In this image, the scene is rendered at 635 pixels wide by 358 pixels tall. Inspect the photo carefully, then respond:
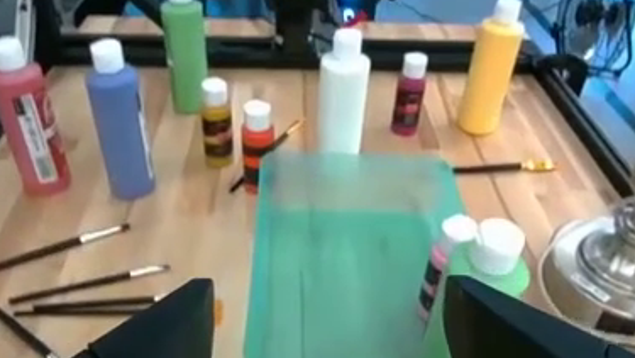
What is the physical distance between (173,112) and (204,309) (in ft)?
2.17

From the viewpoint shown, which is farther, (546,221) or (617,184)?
(617,184)

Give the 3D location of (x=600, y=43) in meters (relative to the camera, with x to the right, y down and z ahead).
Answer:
(1.300, -0.620, 2.614)

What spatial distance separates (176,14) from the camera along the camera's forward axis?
0.64 m

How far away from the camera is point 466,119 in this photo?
713 mm

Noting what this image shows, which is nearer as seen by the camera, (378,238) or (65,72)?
(378,238)

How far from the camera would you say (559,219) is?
592 mm

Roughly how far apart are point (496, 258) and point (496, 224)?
23mm

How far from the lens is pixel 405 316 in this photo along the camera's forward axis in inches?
18.76

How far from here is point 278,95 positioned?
2.528 feet

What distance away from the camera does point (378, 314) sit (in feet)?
1.56

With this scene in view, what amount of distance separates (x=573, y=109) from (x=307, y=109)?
13.95 inches

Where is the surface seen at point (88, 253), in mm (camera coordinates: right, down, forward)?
(-219, 71, 509)

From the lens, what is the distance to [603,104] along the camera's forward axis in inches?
102.87

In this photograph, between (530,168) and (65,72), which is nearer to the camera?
(530,168)

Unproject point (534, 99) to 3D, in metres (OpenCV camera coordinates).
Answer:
(0.306, -0.112, 0.798)

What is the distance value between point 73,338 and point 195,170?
245 mm

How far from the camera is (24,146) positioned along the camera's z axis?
1.734 feet

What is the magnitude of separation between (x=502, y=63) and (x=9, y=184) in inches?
22.66

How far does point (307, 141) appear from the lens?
683mm

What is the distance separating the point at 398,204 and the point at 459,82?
32.7 centimetres

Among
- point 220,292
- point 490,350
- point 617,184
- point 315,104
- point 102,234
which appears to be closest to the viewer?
point 490,350

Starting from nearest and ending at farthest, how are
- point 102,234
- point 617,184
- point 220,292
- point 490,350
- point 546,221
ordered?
point 490,350 → point 220,292 → point 102,234 → point 546,221 → point 617,184
